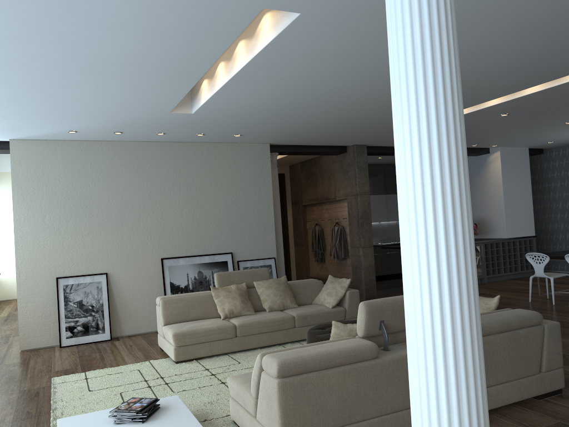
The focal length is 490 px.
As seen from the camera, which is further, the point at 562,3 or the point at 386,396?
the point at 562,3

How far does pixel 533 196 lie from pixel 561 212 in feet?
2.79

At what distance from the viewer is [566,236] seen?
11687 mm

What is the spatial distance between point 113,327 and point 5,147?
3.08 metres

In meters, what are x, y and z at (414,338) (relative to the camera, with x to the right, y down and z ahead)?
(0.30, 0.29, 1.13)

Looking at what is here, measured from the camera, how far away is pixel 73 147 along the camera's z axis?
7333mm

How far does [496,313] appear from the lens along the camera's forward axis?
4.01m

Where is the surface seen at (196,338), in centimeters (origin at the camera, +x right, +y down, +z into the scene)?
(-103, 145, 574)

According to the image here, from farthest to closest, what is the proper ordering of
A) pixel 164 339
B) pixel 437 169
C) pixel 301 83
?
pixel 164 339
pixel 301 83
pixel 437 169

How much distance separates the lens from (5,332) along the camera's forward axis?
27.8ft

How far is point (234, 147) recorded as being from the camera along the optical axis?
8.41 metres

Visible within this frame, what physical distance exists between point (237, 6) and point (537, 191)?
11.2m

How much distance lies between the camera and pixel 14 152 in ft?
23.0

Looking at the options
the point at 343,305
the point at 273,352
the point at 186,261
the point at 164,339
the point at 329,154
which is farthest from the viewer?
the point at 329,154

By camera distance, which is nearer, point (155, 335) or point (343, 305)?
point (343, 305)

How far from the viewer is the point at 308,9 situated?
3.41 m

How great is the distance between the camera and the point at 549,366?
13.0ft

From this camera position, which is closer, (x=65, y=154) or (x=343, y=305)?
(x=343, y=305)

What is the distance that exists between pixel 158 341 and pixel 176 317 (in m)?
0.55

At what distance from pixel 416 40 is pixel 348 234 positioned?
29.4ft

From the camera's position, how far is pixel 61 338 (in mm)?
6989

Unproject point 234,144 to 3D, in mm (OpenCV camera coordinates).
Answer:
(-849, -1172, 8415)

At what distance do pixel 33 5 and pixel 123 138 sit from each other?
4421 millimetres
